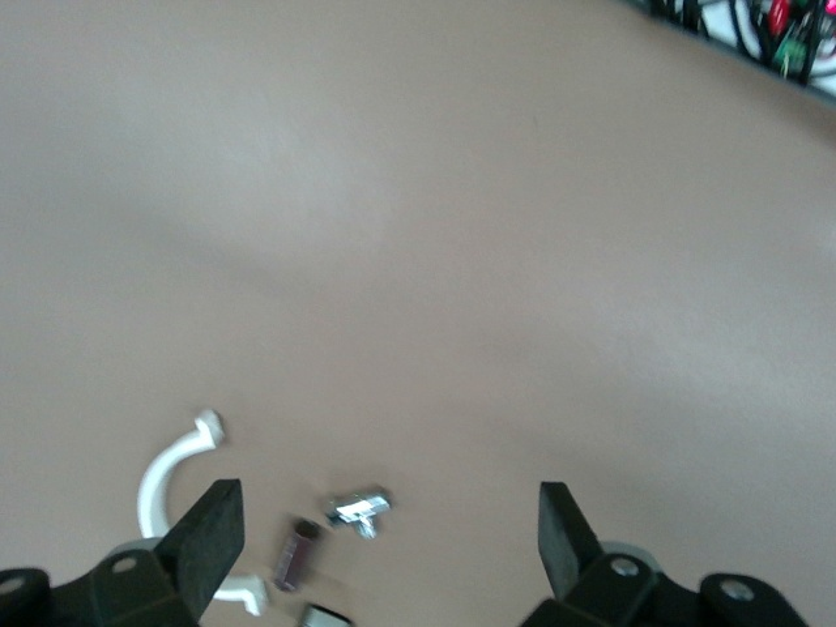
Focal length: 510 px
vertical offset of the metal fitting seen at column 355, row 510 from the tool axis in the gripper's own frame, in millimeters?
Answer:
down by 142 millimeters
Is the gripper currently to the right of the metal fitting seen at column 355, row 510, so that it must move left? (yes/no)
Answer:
yes
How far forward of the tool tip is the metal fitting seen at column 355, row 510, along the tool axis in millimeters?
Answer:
approximately 294 millimeters
